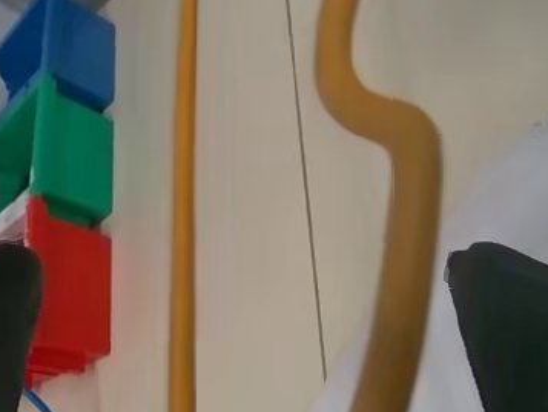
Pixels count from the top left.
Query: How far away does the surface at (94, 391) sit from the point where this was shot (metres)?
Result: I'd say 0.459 metres.
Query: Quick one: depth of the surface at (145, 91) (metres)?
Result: Roughly 0.544 metres.
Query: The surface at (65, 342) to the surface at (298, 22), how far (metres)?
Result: The distance is about 0.279 metres.
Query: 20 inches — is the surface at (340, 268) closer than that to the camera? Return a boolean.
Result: True
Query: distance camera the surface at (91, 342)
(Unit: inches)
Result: Depth: 17.6 inches.
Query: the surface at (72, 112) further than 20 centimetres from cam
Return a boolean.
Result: True
